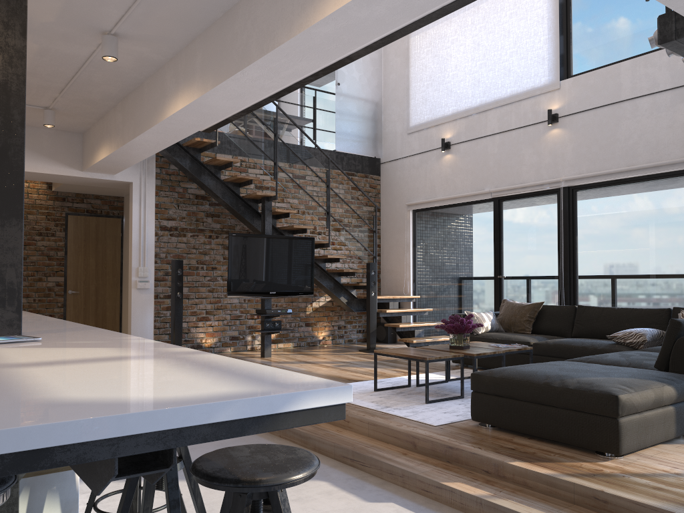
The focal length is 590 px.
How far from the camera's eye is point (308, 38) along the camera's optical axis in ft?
10.4

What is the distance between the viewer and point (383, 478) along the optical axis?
3.37 metres

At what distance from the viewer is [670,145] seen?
595 cm

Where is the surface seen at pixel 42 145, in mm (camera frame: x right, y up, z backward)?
(-3363, 1343, -6648)

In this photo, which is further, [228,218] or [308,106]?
[308,106]

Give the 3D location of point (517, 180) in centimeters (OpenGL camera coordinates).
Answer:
(220, 107, -743)

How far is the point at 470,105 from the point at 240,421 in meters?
7.66

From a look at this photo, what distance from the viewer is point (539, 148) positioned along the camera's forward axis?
7183mm

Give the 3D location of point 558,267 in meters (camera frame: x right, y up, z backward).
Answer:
(2.57, -0.02, -7.01)

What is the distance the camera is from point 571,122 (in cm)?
684

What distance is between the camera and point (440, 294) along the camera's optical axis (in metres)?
8.55

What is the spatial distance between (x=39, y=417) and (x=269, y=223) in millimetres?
6573

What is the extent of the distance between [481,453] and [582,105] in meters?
4.95

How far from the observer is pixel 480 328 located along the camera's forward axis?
6.44 metres

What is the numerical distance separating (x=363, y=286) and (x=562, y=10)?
168 inches

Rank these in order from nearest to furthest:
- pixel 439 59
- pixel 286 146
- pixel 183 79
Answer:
pixel 183 79
pixel 286 146
pixel 439 59

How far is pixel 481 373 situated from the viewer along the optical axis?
3.78 metres

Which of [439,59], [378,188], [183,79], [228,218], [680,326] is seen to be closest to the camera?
[680,326]

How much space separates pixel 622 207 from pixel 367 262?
10.6 ft

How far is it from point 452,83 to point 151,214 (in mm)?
4477

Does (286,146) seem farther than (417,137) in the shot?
No

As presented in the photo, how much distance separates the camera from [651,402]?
126 inches
